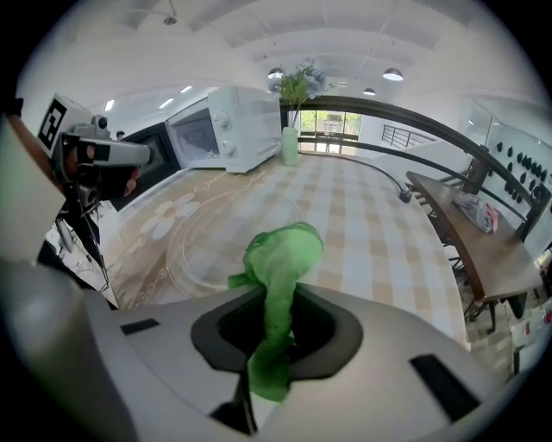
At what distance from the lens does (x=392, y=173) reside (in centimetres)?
38.4

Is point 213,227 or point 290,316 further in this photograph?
point 213,227

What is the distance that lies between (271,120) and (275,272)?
0.524m

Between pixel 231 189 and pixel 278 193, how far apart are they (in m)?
0.135

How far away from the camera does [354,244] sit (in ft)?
0.597

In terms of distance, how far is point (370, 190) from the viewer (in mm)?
296

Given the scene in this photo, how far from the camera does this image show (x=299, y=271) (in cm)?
9.8

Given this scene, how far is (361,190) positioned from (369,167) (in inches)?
8.81

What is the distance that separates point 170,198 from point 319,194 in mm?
446

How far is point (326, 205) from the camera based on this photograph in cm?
25.9

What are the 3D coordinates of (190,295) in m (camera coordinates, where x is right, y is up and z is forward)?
(-0.117, -0.100, 0.137)

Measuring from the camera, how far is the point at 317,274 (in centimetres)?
15.5

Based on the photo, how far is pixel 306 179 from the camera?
350 mm

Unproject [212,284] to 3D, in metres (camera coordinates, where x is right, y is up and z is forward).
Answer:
(-0.087, -0.085, 0.150)

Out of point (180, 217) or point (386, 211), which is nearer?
point (386, 211)

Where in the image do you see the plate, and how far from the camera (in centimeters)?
(227, 238), 20.8 centimeters

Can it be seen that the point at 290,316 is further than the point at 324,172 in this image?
No

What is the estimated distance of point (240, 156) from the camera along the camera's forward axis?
13.66 inches
